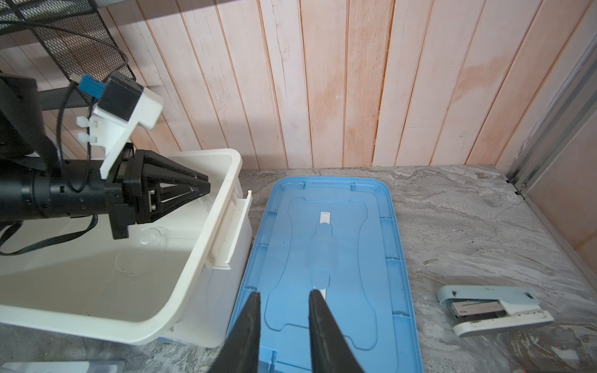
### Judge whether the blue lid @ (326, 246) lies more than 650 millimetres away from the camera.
no

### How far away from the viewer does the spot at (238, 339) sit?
66 millimetres

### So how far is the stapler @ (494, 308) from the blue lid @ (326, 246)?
220 millimetres

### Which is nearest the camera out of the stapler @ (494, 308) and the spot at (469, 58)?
the stapler @ (494, 308)

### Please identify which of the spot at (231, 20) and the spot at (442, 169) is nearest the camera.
the spot at (231, 20)

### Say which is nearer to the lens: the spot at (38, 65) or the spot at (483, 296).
the spot at (483, 296)

